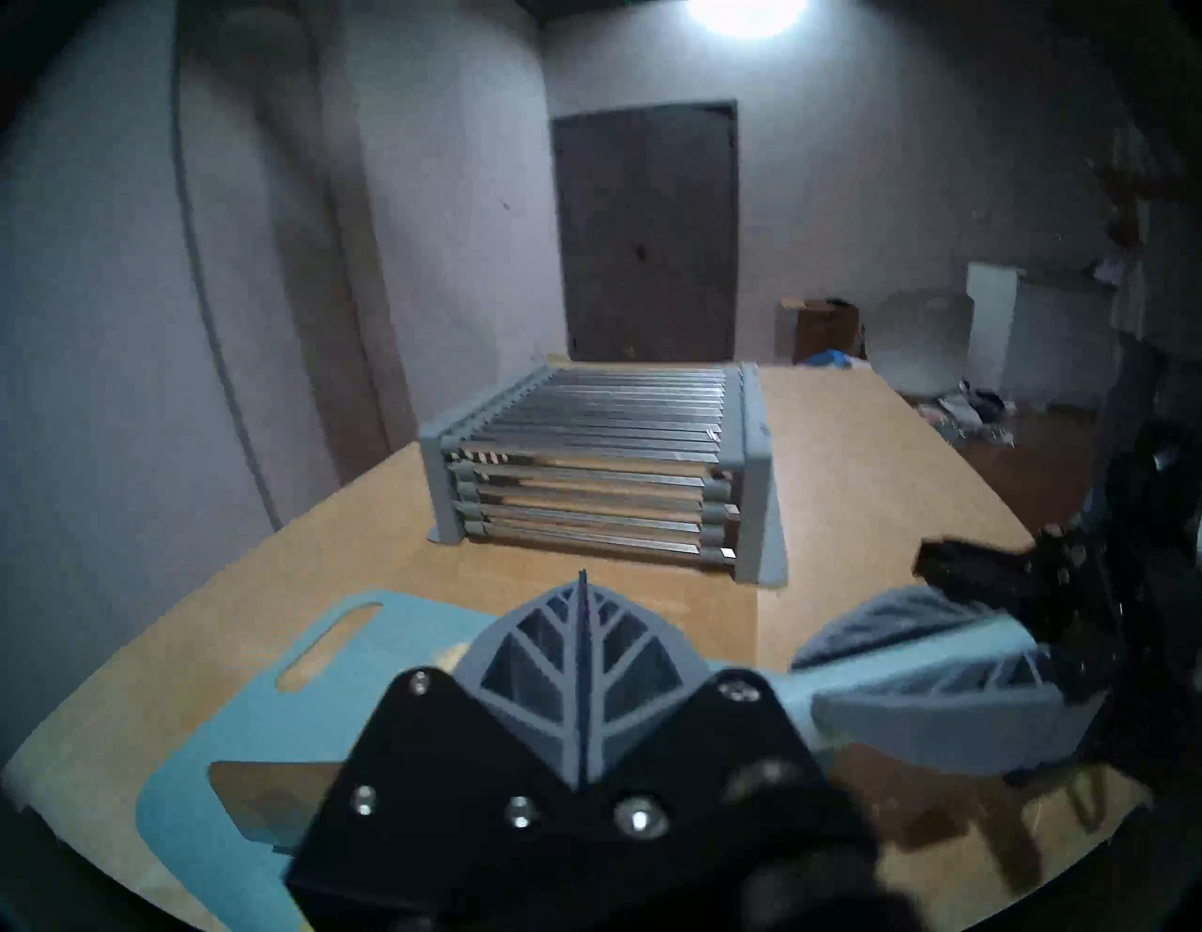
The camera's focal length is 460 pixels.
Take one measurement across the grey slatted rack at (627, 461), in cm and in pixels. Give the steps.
Actual span ≈ 22.5 cm
Edge pixels: (427, 476), (771, 472)
Apparent span = √((771 - 427)² + (476 - 472)²) = 344 px
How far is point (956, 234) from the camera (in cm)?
308.0
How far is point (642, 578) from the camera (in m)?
0.292
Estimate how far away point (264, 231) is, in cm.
138.7
